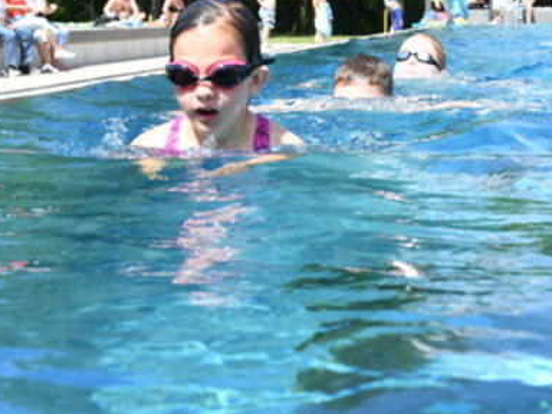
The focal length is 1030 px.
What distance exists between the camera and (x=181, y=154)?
17.3ft

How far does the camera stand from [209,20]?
4.75m

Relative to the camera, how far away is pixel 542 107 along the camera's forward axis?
7208 mm

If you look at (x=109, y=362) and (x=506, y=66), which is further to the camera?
(x=506, y=66)

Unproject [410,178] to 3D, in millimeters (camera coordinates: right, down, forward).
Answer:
(614, -128, 4685)

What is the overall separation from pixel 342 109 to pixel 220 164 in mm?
2418

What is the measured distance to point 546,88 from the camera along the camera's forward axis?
30.1 feet

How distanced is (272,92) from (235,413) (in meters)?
8.54

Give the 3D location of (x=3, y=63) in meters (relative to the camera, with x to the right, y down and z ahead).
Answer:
(-3.17, -1.67, 12.32)

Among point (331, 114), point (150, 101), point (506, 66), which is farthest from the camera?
point (506, 66)

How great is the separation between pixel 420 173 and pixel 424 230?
137 cm

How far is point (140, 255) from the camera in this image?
3.13 metres

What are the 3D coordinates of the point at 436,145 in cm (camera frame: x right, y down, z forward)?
(91, -35, 581)

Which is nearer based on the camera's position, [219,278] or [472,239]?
[219,278]

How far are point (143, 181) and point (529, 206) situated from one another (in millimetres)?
1709

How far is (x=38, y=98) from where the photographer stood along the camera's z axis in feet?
29.2

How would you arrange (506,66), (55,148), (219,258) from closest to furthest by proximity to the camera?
1. (219,258)
2. (55,148)
3. (506,66)

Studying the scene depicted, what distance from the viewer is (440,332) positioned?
2300 millimetres

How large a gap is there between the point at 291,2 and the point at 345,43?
20.6m

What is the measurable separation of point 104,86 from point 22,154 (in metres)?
4.54

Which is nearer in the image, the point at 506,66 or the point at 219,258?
the point at 219,258

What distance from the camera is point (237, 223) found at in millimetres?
3592

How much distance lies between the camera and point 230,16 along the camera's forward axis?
4.79 meters
